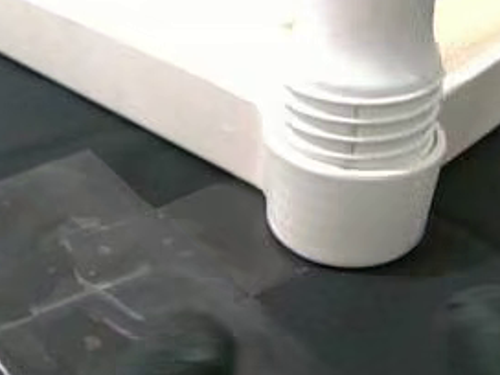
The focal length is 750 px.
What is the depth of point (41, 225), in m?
0.24
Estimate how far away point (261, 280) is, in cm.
23.0
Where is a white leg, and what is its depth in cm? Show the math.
Position in the image: (355, 136)
Opposite edges: (288, 84), (442, 85)
Size in pixels = sqrt((442 - 288)^2 + (85 - 84)^2) = 154 px
Physical size: about 4.3 cm
Distance = focal length * physical size / size in pixels = 750 * 4.3 / 154 = 20.9 cm
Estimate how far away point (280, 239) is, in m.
0.24
